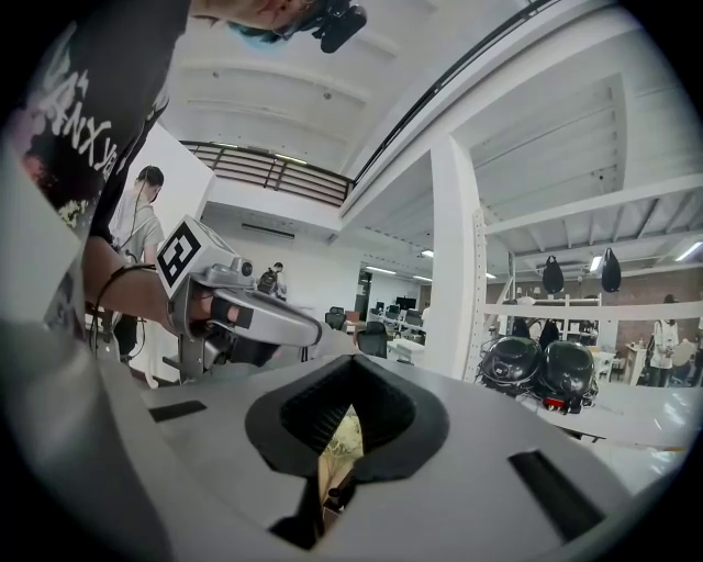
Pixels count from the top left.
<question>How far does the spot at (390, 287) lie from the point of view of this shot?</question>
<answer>481.2 centimeters.</answer>
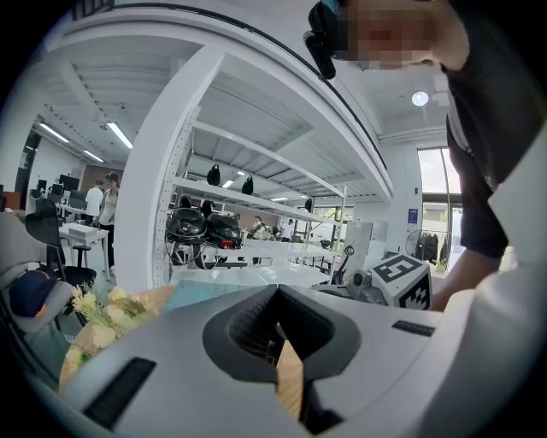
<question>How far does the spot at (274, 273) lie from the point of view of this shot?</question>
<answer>162.5 centimeters.</answer>
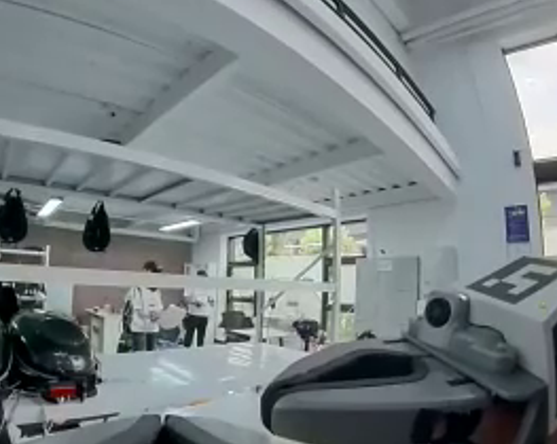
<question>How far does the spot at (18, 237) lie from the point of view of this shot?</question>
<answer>104.5 centimeters.</answer>
